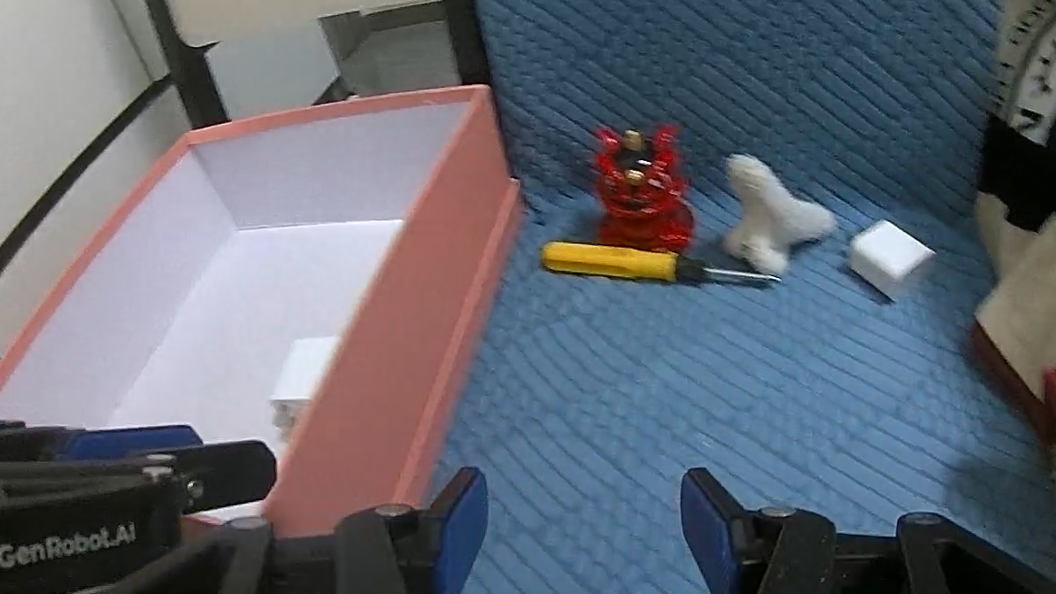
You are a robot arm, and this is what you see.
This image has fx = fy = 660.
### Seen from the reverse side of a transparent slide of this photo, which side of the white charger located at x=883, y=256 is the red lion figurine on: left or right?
right

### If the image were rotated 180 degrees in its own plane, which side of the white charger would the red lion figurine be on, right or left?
right

